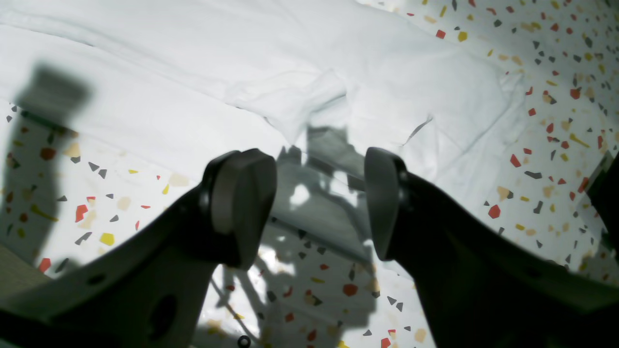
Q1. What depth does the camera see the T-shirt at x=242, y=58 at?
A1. 27.1 cm.

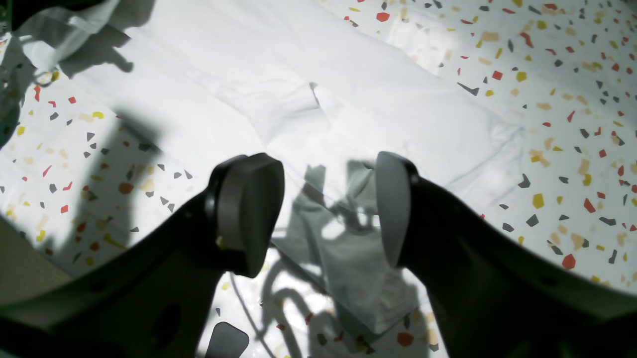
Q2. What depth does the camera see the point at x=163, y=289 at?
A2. 6.3 cm.

